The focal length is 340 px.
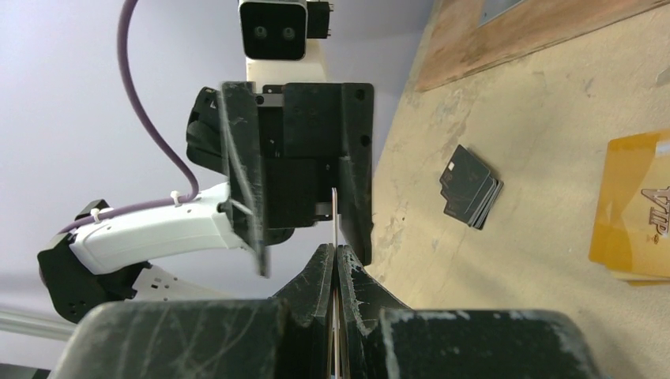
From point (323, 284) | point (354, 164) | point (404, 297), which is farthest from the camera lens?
point (404, 297)

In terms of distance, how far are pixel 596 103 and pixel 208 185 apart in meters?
0.673

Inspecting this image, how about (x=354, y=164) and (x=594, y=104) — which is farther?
(x=594, y=104)

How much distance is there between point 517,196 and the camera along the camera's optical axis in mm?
318

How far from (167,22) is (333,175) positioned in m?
0.617

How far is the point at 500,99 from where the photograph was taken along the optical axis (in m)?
0.387

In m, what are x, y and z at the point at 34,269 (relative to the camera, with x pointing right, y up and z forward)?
(-0.637, -0.156, 0.703)

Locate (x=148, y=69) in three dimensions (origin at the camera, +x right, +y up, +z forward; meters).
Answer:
(-0.376, 0.242, 0.662)

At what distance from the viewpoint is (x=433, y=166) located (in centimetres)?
49.7

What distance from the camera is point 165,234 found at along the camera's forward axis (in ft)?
1.177

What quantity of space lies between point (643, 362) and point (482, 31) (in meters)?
0.399

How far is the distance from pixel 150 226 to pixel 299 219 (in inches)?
8.07

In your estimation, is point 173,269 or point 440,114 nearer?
point 440,114

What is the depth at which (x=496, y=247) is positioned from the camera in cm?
32.5

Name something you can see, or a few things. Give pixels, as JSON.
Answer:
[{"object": "card", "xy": [335, 220]}]

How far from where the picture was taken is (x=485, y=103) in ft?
1.354

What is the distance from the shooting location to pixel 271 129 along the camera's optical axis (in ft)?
0.733

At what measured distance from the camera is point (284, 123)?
0.223 m
